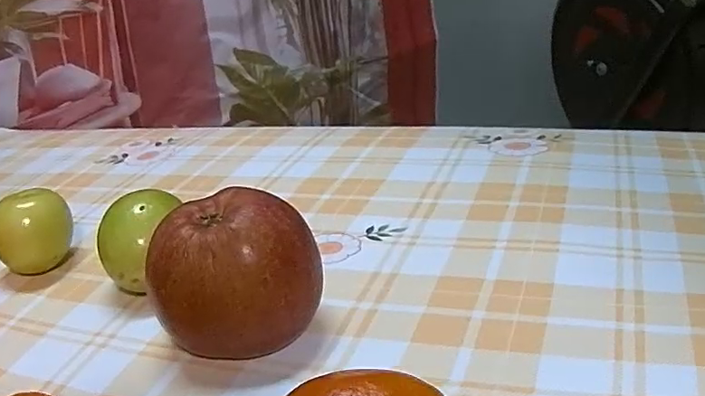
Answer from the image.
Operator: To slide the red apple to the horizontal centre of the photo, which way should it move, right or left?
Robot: Right.
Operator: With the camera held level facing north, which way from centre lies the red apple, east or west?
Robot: West.
